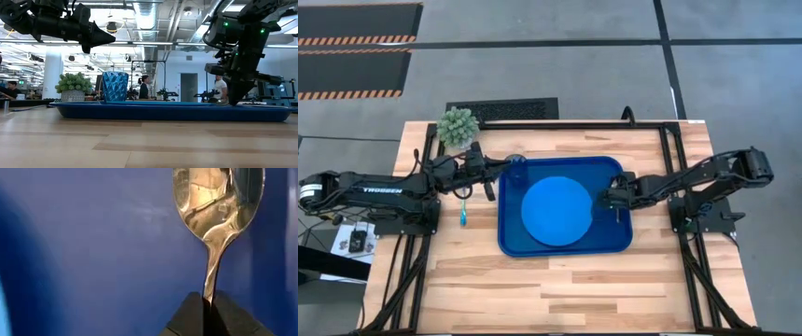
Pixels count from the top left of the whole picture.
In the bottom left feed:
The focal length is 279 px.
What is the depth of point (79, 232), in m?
0.15
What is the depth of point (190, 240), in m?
0.13
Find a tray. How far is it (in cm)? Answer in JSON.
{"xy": [273, 281], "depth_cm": 12.2}
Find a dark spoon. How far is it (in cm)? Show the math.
Pixel: (218, 170)
Edges: (176, 207), (257, 207)
Span in the image = 257 - 176 = 81 px
Actual span ~ 2.9 cm
Depth = focal length * actual span / span in the image = 279 * 2.9 / 81 = 10.0 cm
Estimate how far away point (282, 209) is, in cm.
12.2
